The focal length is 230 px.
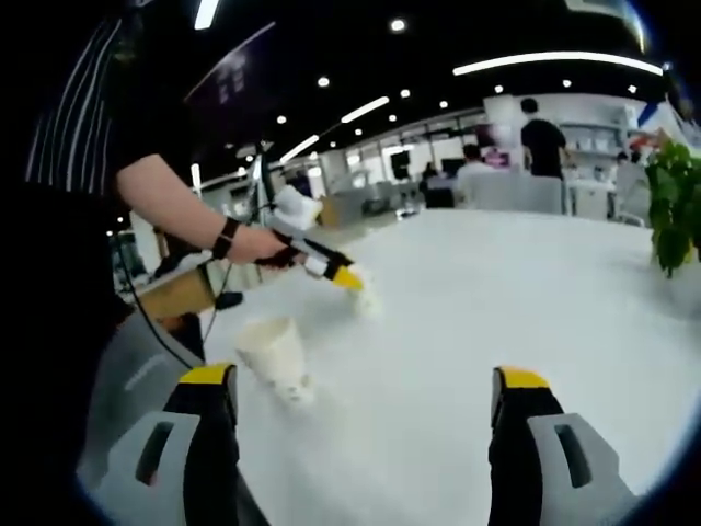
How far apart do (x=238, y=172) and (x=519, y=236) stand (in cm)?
577.1

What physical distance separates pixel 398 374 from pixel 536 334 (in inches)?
7.93

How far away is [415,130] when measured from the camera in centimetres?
463.6

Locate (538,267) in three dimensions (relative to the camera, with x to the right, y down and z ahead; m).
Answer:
(0.385, 0.003, 0.404)

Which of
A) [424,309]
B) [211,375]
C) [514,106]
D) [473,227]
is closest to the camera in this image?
[211,375]

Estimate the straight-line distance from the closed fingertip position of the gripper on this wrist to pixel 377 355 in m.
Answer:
0.188

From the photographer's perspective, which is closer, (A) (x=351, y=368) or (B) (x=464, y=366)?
(B) (x=464, y=366)

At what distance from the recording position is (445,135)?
14.846 ft

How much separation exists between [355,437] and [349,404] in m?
0.047

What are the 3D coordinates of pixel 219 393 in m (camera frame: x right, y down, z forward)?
(-0.056, 0.050, 0.068)

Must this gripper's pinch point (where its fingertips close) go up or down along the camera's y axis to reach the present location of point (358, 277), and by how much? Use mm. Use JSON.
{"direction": "up", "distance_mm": 37}

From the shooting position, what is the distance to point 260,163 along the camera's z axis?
651mm

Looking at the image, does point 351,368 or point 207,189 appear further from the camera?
point 207,189

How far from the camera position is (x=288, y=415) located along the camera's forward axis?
8.81 inches

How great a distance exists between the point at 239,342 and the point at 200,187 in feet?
19.587

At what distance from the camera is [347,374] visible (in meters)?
0.280

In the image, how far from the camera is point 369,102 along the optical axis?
3838 millimetres

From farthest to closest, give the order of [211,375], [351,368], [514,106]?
[514,106] > [351,368] > [211,375]

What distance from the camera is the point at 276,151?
4.796 m

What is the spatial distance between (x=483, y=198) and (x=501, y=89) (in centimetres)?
421.2

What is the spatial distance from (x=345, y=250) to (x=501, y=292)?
1.853 feet

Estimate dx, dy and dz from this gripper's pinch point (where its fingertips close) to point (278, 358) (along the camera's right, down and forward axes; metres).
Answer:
(-0.094, 0.035, 0.077)

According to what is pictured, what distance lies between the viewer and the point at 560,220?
2.139 feet

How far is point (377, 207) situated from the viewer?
5.114m

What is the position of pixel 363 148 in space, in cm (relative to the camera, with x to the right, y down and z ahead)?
(0.6, -267.6, 479.5)

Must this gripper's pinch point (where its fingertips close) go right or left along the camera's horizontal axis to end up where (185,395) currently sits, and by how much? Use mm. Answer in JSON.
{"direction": "left", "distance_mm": 79}
